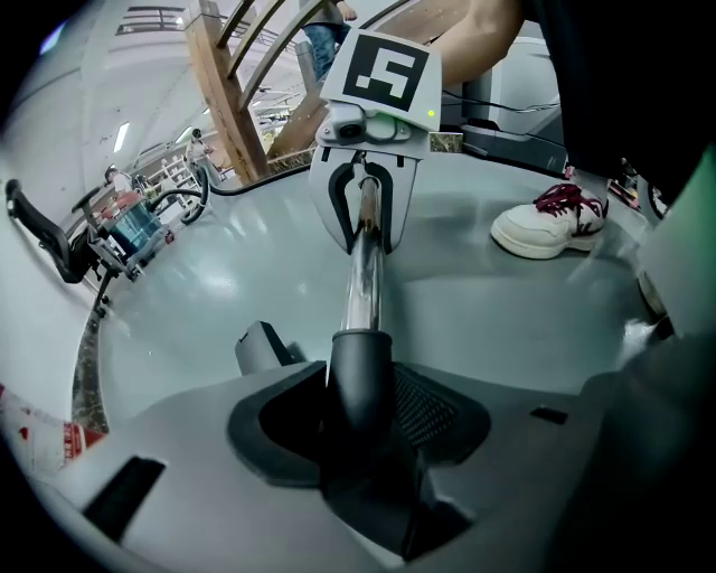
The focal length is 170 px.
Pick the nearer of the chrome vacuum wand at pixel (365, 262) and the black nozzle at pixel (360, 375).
The black nozzle
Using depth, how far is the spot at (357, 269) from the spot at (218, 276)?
34.6 cm
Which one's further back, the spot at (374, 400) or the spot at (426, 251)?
The spot at (426, 251)
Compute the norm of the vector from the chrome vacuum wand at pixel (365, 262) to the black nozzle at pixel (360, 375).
8.4 cm
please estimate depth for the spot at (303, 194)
53.4 cm
